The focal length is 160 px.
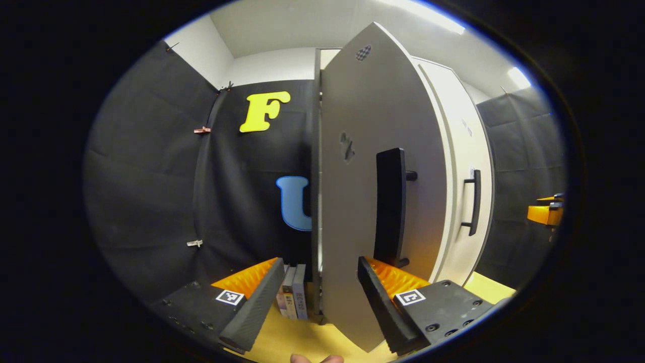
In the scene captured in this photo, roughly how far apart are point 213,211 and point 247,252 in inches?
12.74

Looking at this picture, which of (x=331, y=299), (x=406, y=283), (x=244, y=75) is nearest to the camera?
(x=406, y=283)

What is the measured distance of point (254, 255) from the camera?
0.778 meters

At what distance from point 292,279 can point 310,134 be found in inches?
30.36

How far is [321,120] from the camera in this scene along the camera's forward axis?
0.351 m

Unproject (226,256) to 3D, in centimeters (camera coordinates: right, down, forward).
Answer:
(-55.6, 48.3, 73.5)

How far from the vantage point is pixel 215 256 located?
0.699 meters

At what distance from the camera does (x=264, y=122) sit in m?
0.810

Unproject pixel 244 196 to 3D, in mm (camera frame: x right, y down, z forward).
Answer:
(-408, 80, 784)

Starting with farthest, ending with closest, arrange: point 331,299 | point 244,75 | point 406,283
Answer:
point 244,75 > point 331,299 > point 406,283

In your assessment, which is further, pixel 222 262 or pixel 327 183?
pixel 222 262

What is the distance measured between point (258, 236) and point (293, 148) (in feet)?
1.871

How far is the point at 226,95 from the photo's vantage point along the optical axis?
788 millimetres

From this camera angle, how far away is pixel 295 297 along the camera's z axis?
1.358 ft

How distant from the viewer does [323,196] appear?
33.5cm

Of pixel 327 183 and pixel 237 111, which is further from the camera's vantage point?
pixel 237 111

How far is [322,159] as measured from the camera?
13.54 inches

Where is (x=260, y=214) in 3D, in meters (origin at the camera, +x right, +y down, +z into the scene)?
(-0.324, 0.186, 0.794)

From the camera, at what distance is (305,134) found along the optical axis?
0.829m

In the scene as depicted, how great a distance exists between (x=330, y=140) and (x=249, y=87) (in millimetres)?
950

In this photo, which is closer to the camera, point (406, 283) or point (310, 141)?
point (406, 283)

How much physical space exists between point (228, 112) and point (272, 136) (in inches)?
14.86

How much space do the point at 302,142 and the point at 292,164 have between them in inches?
5.61
